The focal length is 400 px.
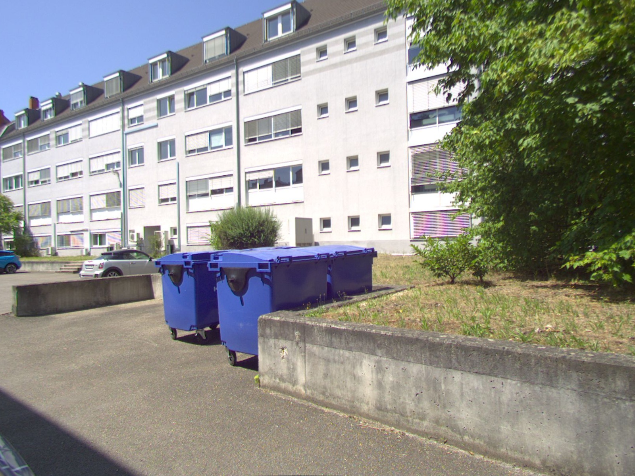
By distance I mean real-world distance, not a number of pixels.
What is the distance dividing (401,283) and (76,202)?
35.1 m

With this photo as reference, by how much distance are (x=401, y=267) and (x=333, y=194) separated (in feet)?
36.8

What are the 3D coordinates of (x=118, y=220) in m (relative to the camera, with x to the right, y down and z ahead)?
(-15.64, -1.35, 30.52)

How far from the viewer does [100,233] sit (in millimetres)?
31791

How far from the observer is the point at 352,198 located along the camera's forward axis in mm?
20770

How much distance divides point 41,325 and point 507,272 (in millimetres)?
8797

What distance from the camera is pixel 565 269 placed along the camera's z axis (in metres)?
7.48

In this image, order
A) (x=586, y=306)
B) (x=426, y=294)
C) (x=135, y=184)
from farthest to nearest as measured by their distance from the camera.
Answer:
(x=135, y=184) → (x=426, y=294) → (x=586, y=306)

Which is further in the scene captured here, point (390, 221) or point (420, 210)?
point (390, 221)

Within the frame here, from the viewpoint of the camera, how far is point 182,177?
88.7ft

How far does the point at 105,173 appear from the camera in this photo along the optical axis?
3146 centimetres

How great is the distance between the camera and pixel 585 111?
447 cm

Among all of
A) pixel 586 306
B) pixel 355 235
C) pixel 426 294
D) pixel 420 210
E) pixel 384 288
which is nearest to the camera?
pixel 586 306

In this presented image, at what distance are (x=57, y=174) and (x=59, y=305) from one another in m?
32.8

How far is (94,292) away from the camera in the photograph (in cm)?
927

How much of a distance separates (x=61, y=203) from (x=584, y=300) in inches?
1601

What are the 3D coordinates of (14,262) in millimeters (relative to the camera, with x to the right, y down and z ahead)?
(-19443, 1549, 24671)

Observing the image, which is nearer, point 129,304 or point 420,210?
point 129,304

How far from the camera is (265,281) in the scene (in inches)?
164

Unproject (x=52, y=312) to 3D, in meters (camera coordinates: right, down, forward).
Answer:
(-5.82, 1.59, 8.49)

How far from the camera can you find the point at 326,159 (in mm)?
21520

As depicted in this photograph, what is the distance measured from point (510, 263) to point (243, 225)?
12339mm

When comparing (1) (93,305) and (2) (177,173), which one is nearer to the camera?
(1) (93,305)
